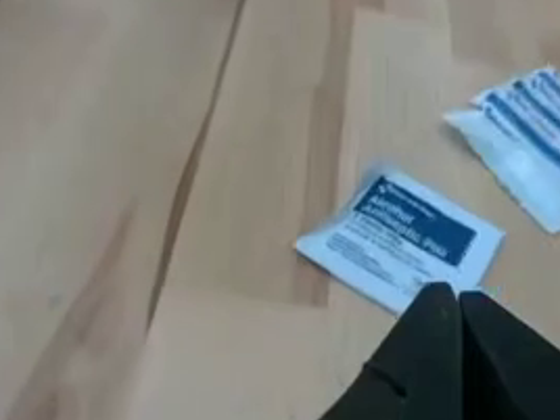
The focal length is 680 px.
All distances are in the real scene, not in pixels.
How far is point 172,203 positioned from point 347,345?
0.065 m

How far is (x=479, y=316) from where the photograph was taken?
90mm

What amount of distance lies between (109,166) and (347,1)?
136 millimetres

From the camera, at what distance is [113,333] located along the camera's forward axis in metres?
0.173

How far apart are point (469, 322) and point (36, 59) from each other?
7.41 inches

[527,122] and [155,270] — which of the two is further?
[527,122]

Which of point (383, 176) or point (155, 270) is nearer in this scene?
point (155, 270)

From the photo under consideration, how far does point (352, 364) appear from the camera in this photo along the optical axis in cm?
17.6

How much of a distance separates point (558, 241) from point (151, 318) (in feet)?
0.428

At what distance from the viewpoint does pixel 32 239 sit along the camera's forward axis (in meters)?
0.188

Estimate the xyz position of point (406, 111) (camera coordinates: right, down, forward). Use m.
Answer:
(0.047, -0.036, 0.247)

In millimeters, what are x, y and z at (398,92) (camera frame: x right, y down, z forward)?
(45, -44, 252)

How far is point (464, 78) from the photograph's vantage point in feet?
0.874

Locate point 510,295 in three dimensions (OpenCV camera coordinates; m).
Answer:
(0.070, 0.026, 0.197)

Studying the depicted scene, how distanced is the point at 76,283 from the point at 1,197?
0.034 meters

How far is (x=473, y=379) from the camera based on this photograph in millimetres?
81

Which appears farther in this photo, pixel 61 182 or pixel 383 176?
pixel 383 176

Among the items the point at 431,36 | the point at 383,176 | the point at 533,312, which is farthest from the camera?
the point at 431,36

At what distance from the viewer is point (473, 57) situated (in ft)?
0.911

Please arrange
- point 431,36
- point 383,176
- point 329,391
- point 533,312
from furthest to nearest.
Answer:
point 431,36
point 383,176
point 533,312
point 329,391

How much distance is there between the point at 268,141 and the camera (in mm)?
225

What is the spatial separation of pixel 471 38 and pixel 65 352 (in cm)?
20.9

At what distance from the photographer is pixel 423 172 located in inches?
8.93
